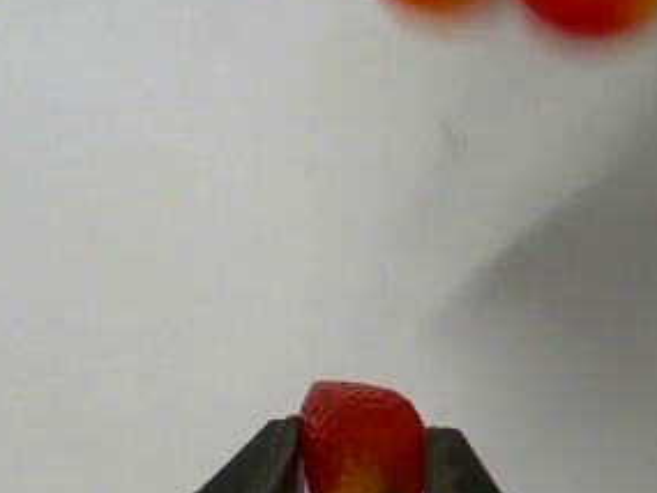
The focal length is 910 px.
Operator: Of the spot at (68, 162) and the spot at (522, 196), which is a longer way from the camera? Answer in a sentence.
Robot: Between the spot at (68, 162) and the spot at (522, 196), the one lying at greater depth is the spot at (68, 162).
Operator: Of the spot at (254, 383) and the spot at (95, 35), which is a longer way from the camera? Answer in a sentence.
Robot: Between the spot at (254, 383) and the spot at (95, 35), the one lying at greater depth is the spot at (254, 383).
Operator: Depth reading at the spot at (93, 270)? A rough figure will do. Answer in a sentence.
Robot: Seen from the camera, the spot at (93, 270) lies at a depth of 9 inches.
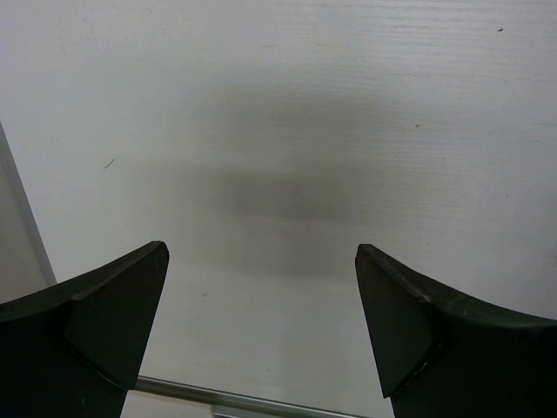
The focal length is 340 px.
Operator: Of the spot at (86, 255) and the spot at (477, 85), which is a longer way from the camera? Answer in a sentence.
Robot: Between the spot at (86, 255) and the spot at (477, 85), the one lying at greater depth is the spot at (86, 255).
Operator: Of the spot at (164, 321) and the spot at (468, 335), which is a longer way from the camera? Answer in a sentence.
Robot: Between the spot at (164, 321) and the spot at (468, 335), the one lying at greater depth is the spot at (164, 321).
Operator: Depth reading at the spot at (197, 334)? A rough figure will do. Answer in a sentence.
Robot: Seen from the camera, the spot at (197, 334) lies at a depth of 13 inches.
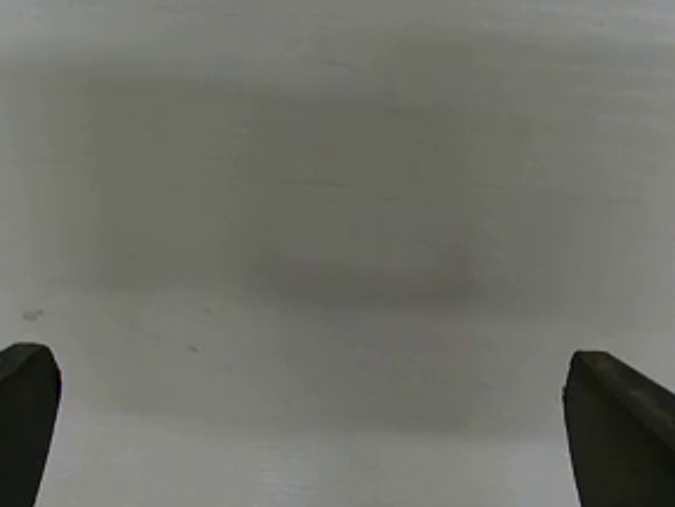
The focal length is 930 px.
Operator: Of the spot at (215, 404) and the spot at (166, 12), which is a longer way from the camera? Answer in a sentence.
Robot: Between the spot at (215, 404) and the spot at (166, 12), the one lying at greater depth is the spot at (215, 404).
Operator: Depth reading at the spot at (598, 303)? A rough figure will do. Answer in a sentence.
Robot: Seen from the camera, the spot at (598, 303) lies at a depth of 8 inches.
